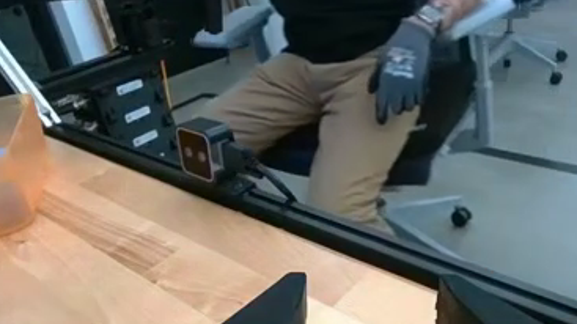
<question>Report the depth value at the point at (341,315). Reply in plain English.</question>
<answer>The point at (341,315) sits about 0.292 m away.</answer>
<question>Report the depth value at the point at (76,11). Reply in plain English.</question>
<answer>The point at (76,11) sits about 3.474 m away.</answer>
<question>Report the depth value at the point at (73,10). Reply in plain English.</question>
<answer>The point at (73,10) sits about 3.467 m away.</answer>
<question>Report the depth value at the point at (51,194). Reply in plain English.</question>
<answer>The point at (51,194) sits about 0.497 m away.</answer>
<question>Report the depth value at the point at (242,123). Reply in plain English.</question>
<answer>The point at (242,123) sits about 0.984 m away.</answer>
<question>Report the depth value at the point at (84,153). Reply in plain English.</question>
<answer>The point at (84,153) sits about 0.577 m away.</answer>
